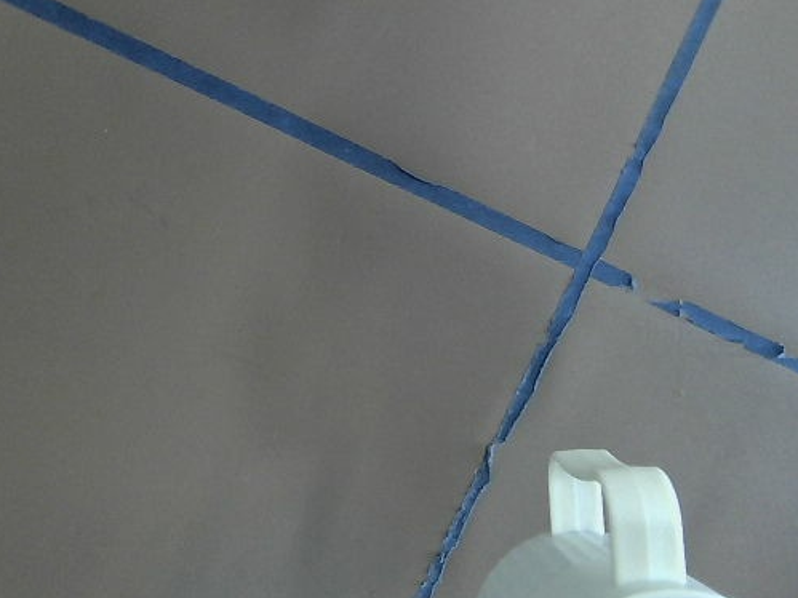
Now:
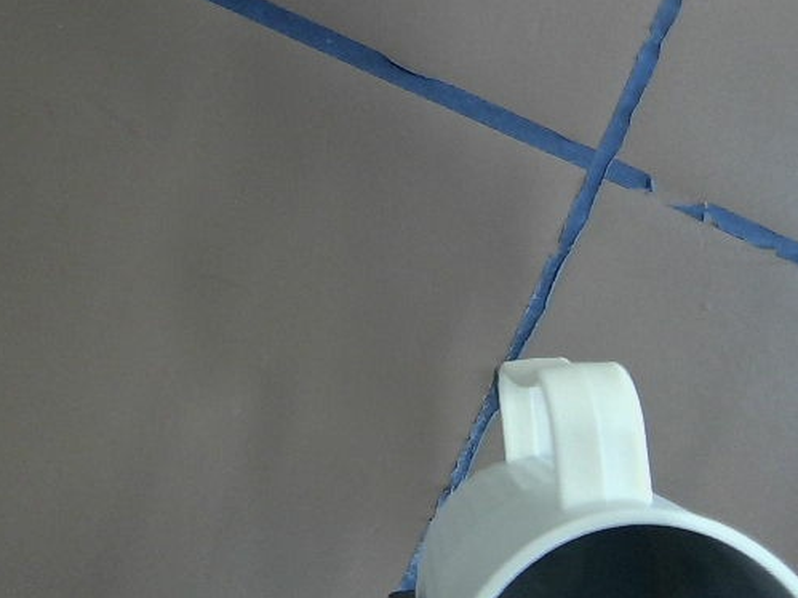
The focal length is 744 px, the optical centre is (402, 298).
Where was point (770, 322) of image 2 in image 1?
[737, 408]
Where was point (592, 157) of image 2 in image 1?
[579, 257]
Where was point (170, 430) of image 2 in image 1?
[186, 495]
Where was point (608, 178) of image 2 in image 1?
[594, 276]
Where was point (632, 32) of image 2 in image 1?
[618, 149]
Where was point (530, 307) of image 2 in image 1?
[520, 390]
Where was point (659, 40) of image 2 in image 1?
[642, 157]
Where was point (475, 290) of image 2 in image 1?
[471, 373]
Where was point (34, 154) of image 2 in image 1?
[77, 243]
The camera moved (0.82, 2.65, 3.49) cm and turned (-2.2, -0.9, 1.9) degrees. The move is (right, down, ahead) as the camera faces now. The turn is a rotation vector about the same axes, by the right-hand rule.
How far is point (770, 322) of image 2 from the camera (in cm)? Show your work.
In image 1: (737, 408)
Lens distortion: small
Corrected for the turn = (737, 408) rotated by (2.2, 0.9, -1.9) degrees = (753, 368)
Parallax in y = 368 - 322 = 46 px
Pixels from centre = 368 - 298 = 70 px
Depth = (focal length * move down - pixels from centre * move ahead) / parallax = (744 * 2.65 - 70 * 3.49) / 46 = (1971.6 - 244.3) / 46 = 1727.3 / 46 = 37.5 cm
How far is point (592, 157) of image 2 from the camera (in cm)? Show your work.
In image 1: (579, 257)
Lens distortion: small
Corrected for the turn = (579, 257) rotated by (2.2, 0.9, -1.9) degrees = (590, 222)
Parallax in y = 222 - 157 = 65 px
Pixels from centre = 222 - 298 = -76 px
Depth = (focal length * move down - pixels from centre * move ahead) / parallax = (744 * 2.65 - (-76) * 3.49) / 65 = (1971.6 - (-265.24)) / 65 = 2236.84 / 65 = 34.4 cm
